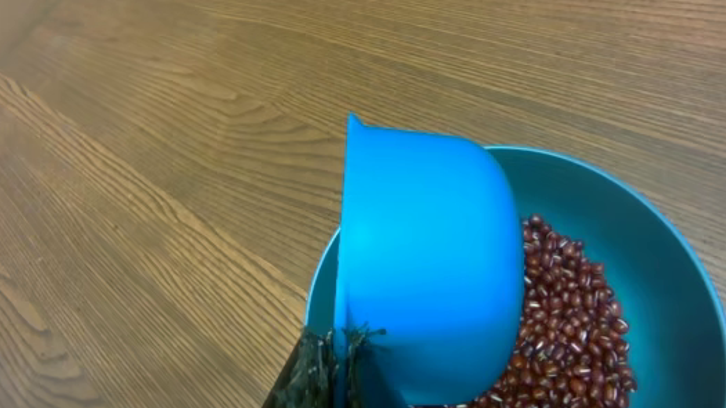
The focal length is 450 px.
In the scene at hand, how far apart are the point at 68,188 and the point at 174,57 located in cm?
19.0

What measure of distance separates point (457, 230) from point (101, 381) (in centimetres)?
37.8

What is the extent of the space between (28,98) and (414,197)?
0.687 m

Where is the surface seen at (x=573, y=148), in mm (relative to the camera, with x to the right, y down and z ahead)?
(147, -39, 317)

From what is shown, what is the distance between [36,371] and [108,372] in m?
0.085

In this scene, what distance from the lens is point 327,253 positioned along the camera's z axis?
227 mm

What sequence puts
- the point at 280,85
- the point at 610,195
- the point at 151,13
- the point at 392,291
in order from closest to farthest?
the point at 392,291, the point at 610,195, the point at 280,85, the point at 151,13

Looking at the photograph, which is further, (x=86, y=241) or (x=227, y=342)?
(x=86, y=241)

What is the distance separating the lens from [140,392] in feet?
1.132

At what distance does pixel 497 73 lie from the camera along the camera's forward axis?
36.3 cm

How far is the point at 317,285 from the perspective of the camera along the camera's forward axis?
22.3 centimetres

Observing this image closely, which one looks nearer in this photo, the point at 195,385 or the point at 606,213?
the point at 606,213

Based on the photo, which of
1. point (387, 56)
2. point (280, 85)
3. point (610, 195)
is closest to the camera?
point (610, 195)

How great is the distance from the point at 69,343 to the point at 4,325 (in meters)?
0.097

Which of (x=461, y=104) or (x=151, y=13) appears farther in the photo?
(x=151, y=13)

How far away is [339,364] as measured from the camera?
3.09 inches

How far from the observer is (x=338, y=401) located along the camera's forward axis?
0.242ft

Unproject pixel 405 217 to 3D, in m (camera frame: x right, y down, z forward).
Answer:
(0.009, 0.003, 0.099)

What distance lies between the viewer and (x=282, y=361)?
1.046 feet

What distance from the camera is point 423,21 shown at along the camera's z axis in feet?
1.350

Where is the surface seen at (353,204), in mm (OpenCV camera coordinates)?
(-2, 0, 99)

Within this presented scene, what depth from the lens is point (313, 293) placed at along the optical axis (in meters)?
0.220

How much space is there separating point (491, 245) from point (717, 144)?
275mm
